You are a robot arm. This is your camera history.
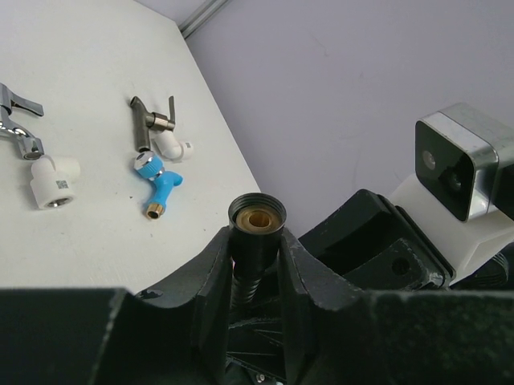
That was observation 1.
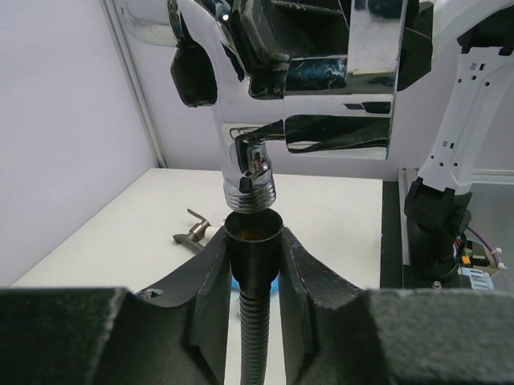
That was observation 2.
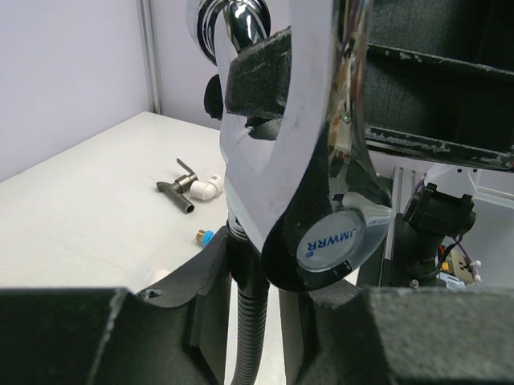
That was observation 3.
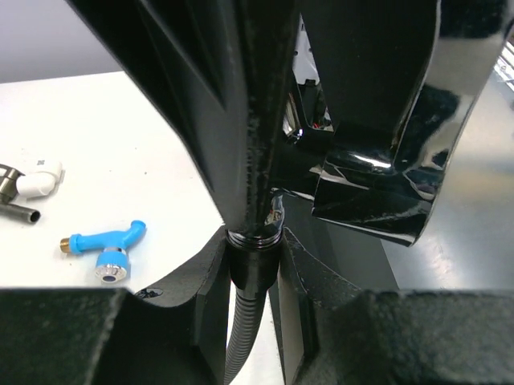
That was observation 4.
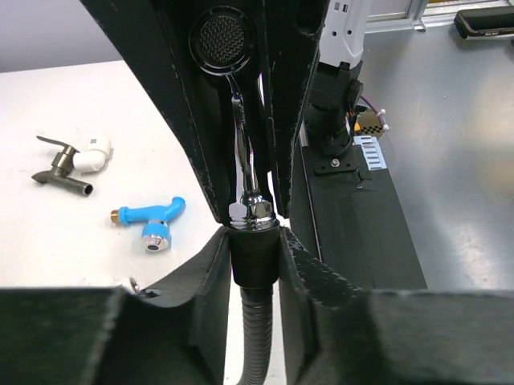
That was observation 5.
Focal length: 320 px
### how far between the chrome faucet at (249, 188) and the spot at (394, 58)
about 25.4 in

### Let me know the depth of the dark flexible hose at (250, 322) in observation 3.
about 5.5 in

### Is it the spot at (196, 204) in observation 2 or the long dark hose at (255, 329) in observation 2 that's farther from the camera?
the spot at (196, 204) in observation 2

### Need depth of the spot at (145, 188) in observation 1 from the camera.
about 19.0 in

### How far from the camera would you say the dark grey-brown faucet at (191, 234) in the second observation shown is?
about 26.0 in

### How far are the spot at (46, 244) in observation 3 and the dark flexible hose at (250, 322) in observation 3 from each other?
about 19.8 in

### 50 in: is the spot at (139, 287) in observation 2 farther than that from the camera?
no

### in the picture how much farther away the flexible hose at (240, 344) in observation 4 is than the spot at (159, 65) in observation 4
about 2.4 in

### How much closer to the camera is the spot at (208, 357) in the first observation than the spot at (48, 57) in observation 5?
25.3 in

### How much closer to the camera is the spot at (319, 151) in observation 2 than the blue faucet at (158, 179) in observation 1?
15.8 in

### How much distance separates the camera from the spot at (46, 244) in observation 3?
about 19.9 in

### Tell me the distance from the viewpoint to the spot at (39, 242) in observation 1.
about 12.9 in

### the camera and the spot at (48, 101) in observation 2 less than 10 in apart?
no

